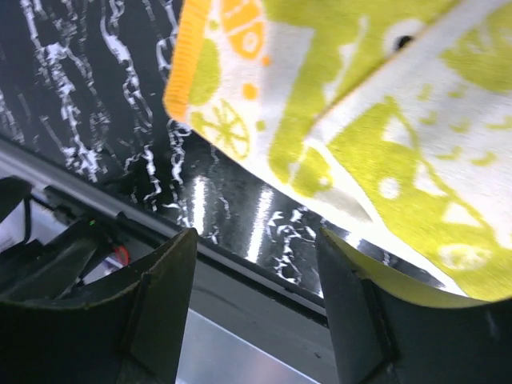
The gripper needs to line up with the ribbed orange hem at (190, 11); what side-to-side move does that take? 4.3 cm left, approximately.
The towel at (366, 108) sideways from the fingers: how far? Maybe 6.8 cm right.
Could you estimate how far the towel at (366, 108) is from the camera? Roughly 19.0 cm from the viewpoint.
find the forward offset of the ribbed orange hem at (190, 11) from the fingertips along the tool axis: About 14.4 cm along the axis.
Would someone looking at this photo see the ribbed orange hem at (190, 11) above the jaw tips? Yes.
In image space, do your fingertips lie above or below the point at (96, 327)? The fingertips appear above the point at (96, 327) in the image.
